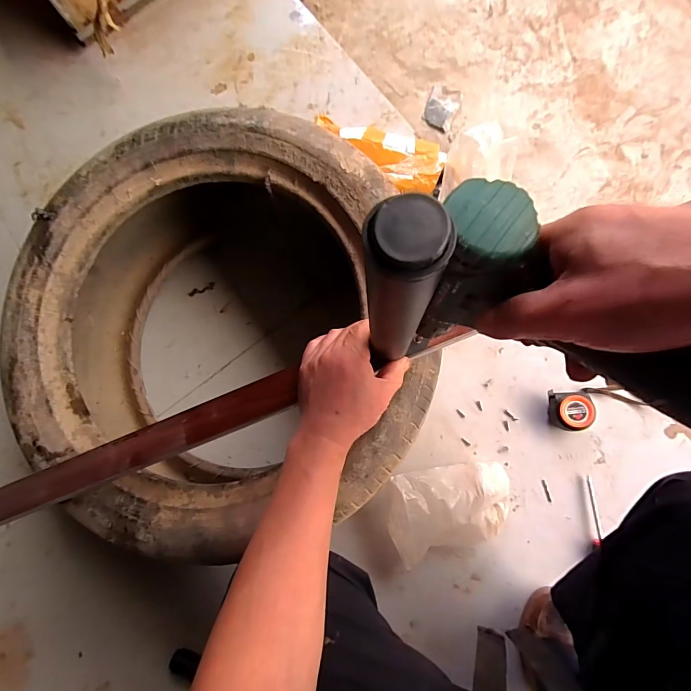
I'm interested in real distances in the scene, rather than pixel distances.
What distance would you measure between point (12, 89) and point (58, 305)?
2.341 feet

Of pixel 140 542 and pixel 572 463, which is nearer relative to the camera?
pixel 140 542

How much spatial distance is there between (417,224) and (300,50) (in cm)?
87.0

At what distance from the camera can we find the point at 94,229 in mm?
541

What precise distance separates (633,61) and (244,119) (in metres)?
0.89

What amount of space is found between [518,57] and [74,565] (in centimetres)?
139.6

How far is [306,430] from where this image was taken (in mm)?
342

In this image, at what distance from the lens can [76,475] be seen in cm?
39.8

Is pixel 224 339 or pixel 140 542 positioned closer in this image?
pixel 140 542

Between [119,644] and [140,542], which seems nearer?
[140,542]

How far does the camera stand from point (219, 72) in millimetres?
822

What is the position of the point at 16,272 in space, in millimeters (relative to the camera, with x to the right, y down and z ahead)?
(-474, -102, 520)

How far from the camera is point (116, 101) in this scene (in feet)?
2.79

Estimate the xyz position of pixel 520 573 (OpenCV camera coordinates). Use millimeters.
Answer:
(281, 373, 593)

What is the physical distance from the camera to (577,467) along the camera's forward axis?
0.62 meters

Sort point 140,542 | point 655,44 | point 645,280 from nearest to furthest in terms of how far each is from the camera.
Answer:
point 645,280 < point 140,542 < point 655,44

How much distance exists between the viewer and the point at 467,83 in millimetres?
889

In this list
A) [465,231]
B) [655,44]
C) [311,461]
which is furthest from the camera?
[655,44]

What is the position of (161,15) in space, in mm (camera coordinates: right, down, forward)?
(-410, -718, 870)

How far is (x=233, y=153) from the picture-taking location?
53.7 cm

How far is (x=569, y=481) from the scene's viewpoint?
616 mm

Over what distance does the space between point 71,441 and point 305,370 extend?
14.30 inches

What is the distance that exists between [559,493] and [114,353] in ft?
2.77
